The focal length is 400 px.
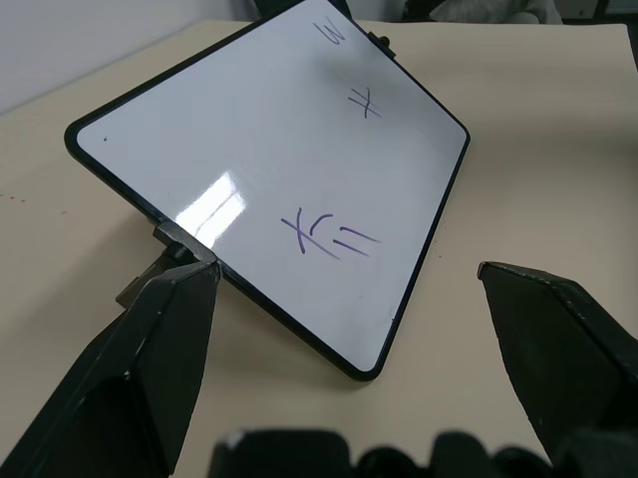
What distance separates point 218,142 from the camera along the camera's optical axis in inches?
8.56

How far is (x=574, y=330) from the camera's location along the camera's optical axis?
0.221 feet

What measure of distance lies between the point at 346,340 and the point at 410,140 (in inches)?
7.35

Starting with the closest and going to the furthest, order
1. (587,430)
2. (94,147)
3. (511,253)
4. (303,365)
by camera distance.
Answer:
(587,430) < (94,147) < (303,365) < (511,253)

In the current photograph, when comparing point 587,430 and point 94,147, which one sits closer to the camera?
point 587,430

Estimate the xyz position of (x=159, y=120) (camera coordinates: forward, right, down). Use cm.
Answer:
(20.1, -8.3, -6.2)

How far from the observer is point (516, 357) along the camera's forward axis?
0.279 feet

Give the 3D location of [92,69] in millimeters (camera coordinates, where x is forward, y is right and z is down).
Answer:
(601, -354, -268)

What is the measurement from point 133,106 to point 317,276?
130 millimetres

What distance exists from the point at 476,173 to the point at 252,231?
8.77 inches

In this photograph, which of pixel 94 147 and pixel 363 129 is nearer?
pixel 94 147

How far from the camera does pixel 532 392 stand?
78mm

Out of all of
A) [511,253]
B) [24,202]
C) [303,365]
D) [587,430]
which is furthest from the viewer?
[24,202]

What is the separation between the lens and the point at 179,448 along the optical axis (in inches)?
2.87

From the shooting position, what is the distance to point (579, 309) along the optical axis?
0.226 feet

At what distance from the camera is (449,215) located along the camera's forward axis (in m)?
0.303

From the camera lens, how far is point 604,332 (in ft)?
0.211

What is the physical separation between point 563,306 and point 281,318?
14.5 cm

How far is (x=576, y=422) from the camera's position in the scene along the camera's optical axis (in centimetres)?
6.7

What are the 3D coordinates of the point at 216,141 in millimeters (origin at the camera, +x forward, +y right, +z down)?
(217, -57, -55)

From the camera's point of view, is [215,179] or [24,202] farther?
[24,202]

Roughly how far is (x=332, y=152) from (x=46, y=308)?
0.222 meters

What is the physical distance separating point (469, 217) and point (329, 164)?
11.9 cm
